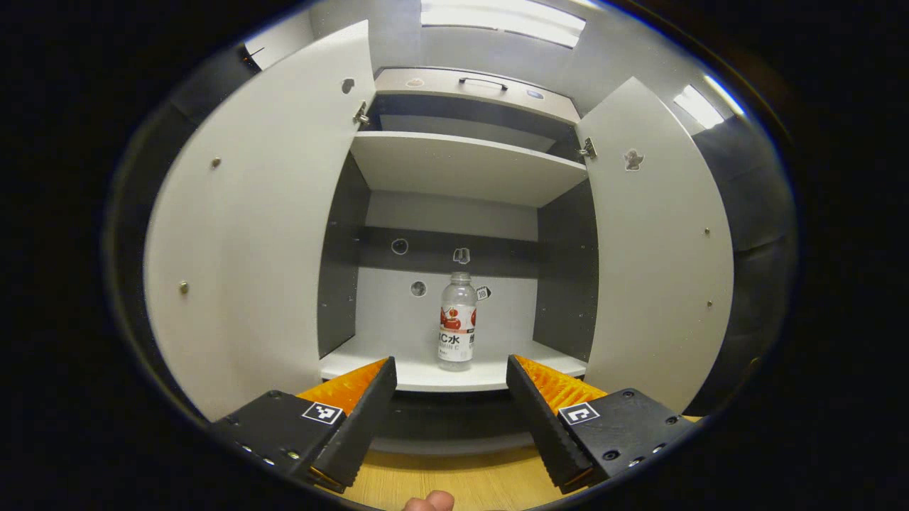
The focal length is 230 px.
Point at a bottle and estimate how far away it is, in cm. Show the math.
Position in the image: (459, 295)
Edge pixels: (440, 319), (475, 322)
Size in the image = √((475 − 440)² + (322 − 319)²) = 35 px
Physical size ≈ 5.6 cm
Depth = focal length × physical size ÷ size in the image = 230 × 5.6 ÷ 35 = 36.8 cm
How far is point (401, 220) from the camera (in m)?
0.523
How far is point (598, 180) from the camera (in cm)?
32.9
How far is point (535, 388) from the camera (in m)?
0.098
